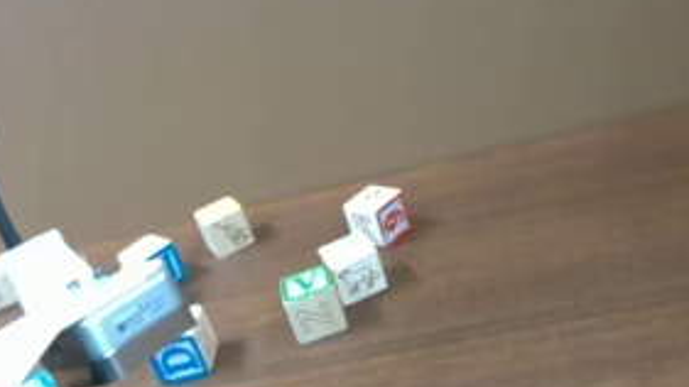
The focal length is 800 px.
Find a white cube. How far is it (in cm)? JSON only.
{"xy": [349, 255], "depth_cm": 47.7}
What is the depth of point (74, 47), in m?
0.597
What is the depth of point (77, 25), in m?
0.590
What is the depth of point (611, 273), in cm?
44.1
